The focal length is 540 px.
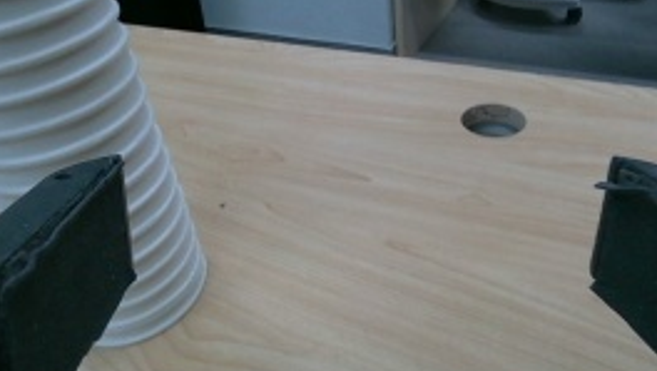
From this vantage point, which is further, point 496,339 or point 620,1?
point 620,1

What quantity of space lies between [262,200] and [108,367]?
0.477ft

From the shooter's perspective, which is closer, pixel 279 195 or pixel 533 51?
pixel 279 195

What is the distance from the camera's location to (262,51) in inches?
22.79

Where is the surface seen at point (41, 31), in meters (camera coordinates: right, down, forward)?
(-0.109, -0.059, 0.198)

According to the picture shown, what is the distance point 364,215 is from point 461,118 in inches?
5.33

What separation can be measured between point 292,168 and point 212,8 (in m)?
1.731

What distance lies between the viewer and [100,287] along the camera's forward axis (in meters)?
0.084

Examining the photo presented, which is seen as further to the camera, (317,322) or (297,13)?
(297,13)

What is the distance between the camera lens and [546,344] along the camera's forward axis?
275mm

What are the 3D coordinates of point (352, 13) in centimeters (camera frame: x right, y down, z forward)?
(7.5, -55.3, 170.4)

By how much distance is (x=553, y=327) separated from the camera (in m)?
0.282

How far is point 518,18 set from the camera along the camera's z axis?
1.918 m

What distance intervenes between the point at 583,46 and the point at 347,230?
1642 mm

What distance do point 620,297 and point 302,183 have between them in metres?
0.311

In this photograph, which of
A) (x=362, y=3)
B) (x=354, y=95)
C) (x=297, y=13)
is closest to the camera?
(x=354, y=95)

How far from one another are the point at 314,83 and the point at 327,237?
0.207 m

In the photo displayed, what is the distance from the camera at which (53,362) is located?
72 millimetres

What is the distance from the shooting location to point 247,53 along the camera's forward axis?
579 mm

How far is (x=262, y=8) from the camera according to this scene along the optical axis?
185.7 centimetres

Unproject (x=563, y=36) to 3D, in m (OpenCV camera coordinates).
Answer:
(0.779, -0.497, 1.779)

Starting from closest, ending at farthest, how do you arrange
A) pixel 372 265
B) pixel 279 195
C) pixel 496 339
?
pixel 496 339
pixel 372 265
pixel 279 195

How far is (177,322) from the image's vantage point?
0.309 meters
